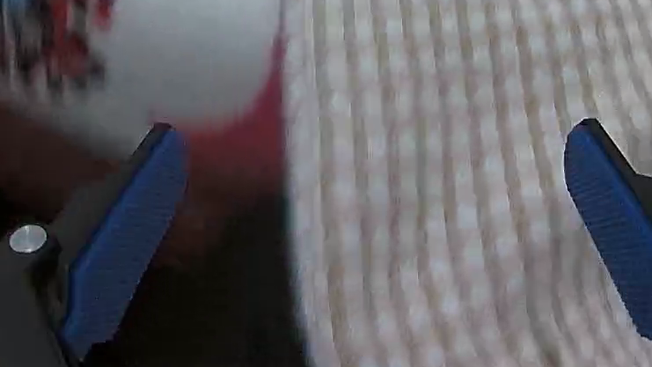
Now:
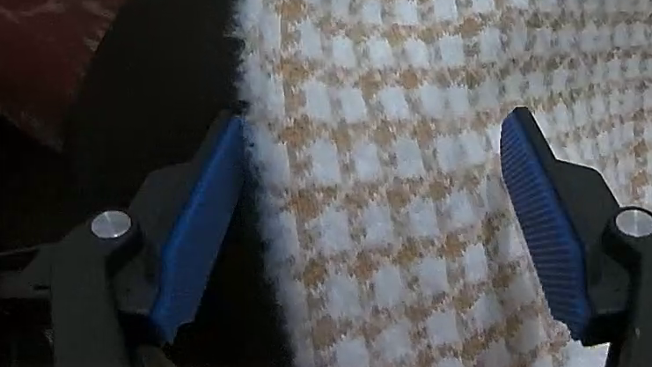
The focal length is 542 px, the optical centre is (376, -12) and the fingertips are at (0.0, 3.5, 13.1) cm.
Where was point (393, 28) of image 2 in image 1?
[430, 291]
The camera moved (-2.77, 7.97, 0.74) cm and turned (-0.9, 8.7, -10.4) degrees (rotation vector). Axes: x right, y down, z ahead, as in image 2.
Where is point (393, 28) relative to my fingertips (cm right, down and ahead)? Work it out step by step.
Match in image 1: (430, 291)
Lens distortion: too large to triangulate
Depth by eye ≈ 14.0 cm
Right of the camera = (x − centre x) × depth ÷ focal length = (393 − 376) × 14.0 ÷ 542 = 0.4 cm
Down from the camera = (y − centre y) × depth ÷ focal length = (28 − (-12)) × 14.0 ÷ 542 = 1.0 cm
From the fingertips = (right, down, depth) − fingertips = (0.4, 1.0, 14.0) − (0.0, 3.5, 13.1) = (0.4, -2.5, 0.9) cm
Between the fingers? no
